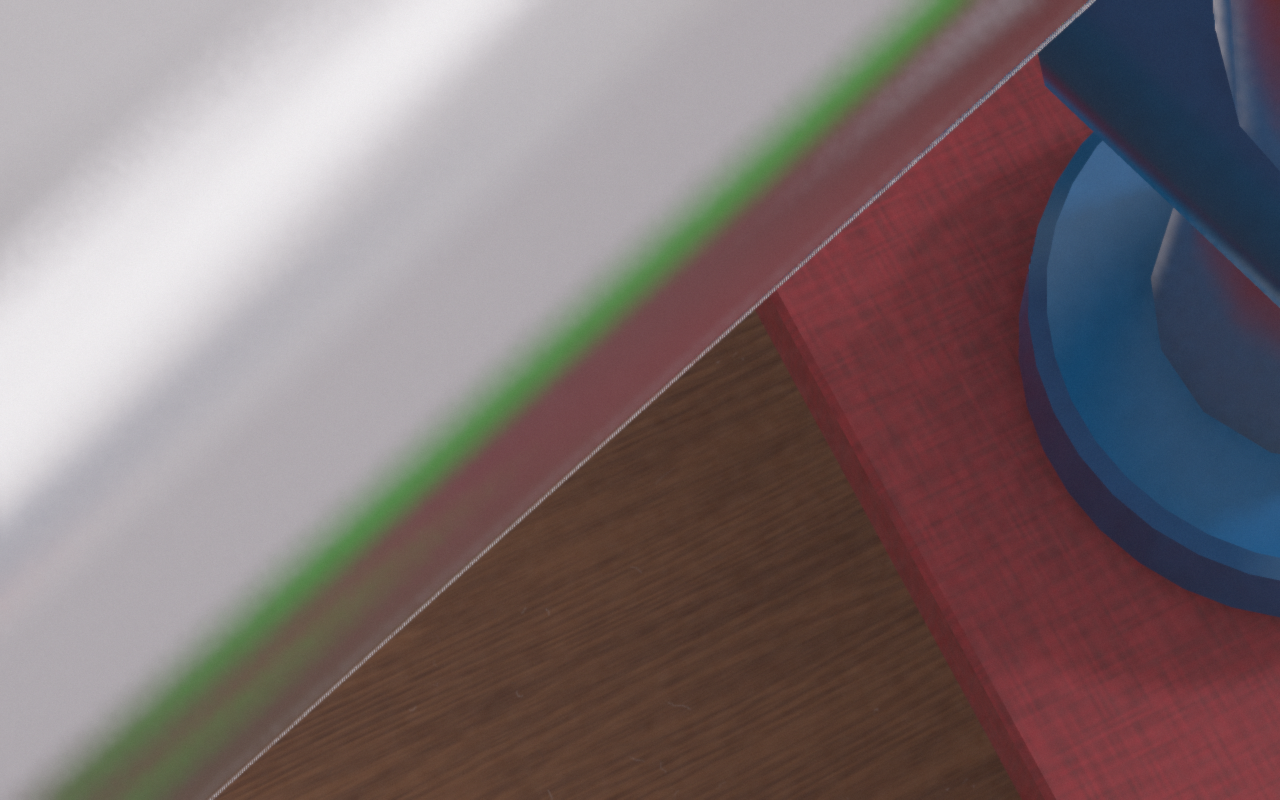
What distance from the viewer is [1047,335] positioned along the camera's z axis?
0.755m

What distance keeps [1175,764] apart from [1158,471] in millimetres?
70

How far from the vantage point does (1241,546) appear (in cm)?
73.6

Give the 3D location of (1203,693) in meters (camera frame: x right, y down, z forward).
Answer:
(0.132, 0.069, 0.760)

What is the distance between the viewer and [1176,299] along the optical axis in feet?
2.379

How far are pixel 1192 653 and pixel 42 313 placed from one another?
551mm

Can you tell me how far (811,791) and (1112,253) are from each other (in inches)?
28.09

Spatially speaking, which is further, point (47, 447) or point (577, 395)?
point (577, 395)

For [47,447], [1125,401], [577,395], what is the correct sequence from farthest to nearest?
[1125,401]
[577,395]
[47,447]

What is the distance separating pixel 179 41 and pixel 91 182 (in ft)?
0.042

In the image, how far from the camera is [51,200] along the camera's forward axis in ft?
0.806

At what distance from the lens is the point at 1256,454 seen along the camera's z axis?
74.3 centimetres

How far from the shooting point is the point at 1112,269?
76.0 centimetres

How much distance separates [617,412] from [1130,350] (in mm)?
491

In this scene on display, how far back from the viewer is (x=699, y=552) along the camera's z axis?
148.2cm

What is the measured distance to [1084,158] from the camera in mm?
771

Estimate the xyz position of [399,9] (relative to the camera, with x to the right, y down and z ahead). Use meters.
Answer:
(-0.018, -0.030, 0.249)

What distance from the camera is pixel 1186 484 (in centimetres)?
74.1

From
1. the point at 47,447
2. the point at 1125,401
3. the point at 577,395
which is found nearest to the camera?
the point at 47,447

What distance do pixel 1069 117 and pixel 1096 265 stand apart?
0.065m

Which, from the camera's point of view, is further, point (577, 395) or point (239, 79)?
point (577, 395)

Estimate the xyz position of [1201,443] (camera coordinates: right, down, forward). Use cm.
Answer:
(12.9, 1.0, 74.4)
